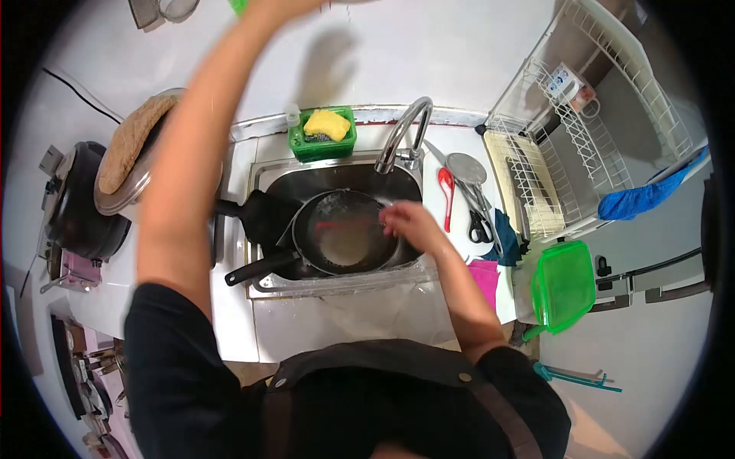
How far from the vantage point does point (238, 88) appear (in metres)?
0.142

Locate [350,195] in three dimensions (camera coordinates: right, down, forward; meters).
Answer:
(-0.035, -0.122, 0.794)

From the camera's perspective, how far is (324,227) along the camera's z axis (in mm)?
708

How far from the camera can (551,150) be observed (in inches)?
20.87

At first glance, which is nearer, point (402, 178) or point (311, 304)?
point (311, 304)

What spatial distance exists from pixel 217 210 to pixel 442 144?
101.1 centimetres

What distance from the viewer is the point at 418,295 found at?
0.486m

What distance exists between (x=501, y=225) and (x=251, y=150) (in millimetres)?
694

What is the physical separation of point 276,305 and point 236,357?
0.546 feet

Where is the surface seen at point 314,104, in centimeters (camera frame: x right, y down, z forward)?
(-11.6, -32.0, 51.8)

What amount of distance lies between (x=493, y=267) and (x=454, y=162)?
284 millimetres

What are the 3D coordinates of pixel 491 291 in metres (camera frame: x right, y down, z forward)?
(0.307, 0.140, 0.478)

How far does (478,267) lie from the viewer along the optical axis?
502 mm

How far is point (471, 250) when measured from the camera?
20.09 inches

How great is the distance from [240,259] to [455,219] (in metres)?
0.512

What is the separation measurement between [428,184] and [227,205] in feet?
1.576

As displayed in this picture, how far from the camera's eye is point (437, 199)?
0.547 metres

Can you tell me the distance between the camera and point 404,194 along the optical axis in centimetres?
64.0

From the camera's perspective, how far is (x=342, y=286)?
1.599ft
